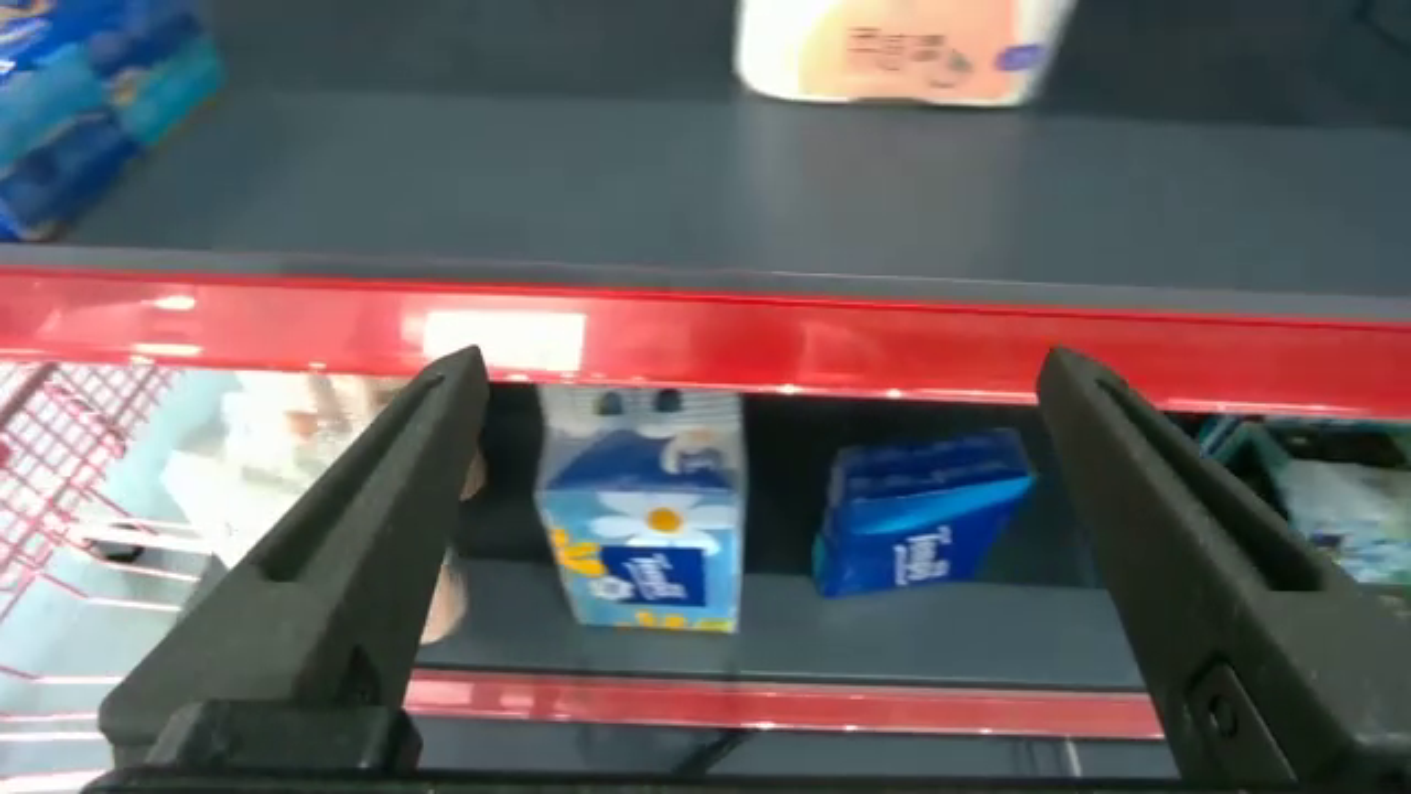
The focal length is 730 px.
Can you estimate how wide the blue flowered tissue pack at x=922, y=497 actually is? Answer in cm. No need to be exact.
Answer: 14
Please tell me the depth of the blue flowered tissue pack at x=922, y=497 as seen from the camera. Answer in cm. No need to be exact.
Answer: 51
